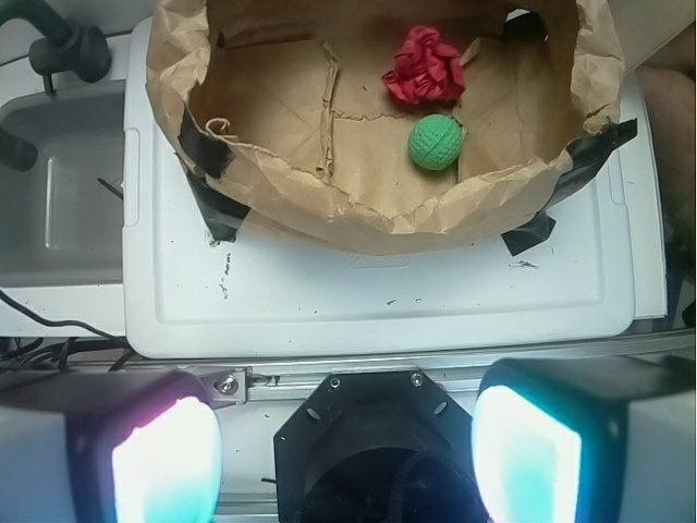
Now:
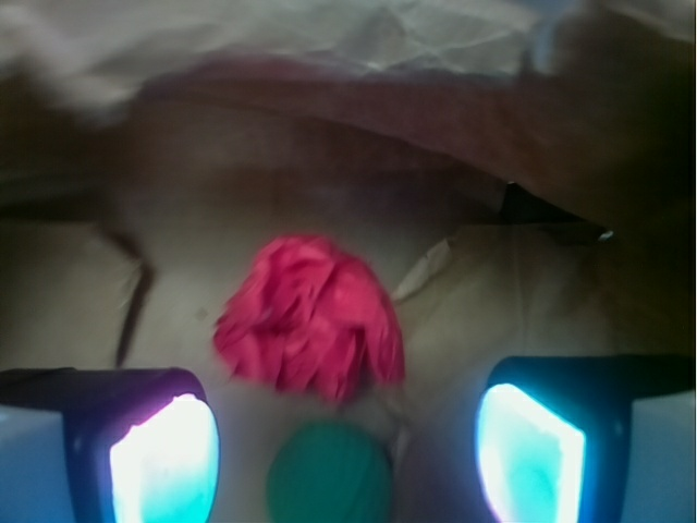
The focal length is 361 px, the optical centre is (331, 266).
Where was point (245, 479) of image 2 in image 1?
[390, 159]
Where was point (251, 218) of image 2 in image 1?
[384, 44]
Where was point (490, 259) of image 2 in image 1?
[498, 57]
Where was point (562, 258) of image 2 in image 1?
[530, 51]
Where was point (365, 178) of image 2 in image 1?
[439, 21]
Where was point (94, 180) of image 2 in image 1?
[312, 25]
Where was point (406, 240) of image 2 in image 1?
[459, 50]
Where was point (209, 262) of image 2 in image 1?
[366, 64]
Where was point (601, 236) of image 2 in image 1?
[545, 37]
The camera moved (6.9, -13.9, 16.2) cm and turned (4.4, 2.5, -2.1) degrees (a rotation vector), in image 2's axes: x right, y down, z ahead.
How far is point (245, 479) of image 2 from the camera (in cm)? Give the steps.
Same point in image 1: (390, 159)
Lens distortion: too large to triangulate
Estimated depth ≈ 12.8 cm
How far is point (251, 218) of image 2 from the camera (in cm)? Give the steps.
Same point in image 1: (384, 44)
Lens distortion: too large to triangulate
Estimated depth ≈ 14.0 cm
